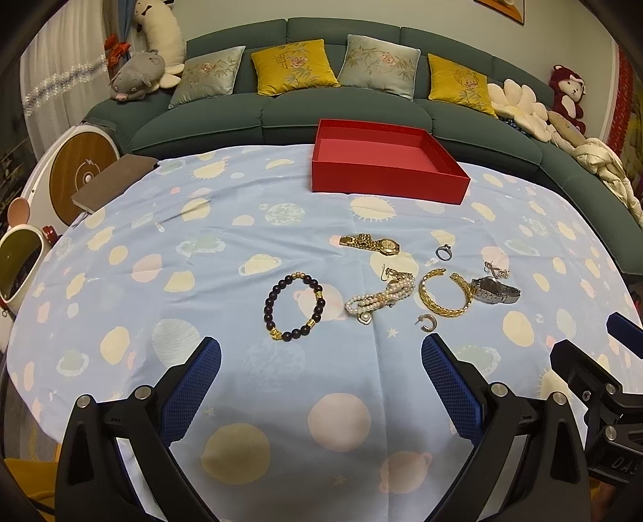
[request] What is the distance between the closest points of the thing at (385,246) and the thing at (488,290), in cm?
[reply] 8.9 centimeters.
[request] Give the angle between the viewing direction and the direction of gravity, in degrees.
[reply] 43 degrees.
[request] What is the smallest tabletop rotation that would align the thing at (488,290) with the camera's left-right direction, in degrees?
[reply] 8 degrees.
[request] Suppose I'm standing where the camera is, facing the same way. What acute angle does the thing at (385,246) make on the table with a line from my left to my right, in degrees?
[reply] 15 degrees.
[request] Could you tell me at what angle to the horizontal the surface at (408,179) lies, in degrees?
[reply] 89 degrees.
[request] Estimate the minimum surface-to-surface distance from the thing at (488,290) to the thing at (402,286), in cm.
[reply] 6.7 centimeters.
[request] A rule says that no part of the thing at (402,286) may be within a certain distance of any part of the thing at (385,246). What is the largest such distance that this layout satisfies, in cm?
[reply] 2.6 centimeters.
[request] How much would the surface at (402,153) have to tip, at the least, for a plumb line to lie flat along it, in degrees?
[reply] 88 degrees.
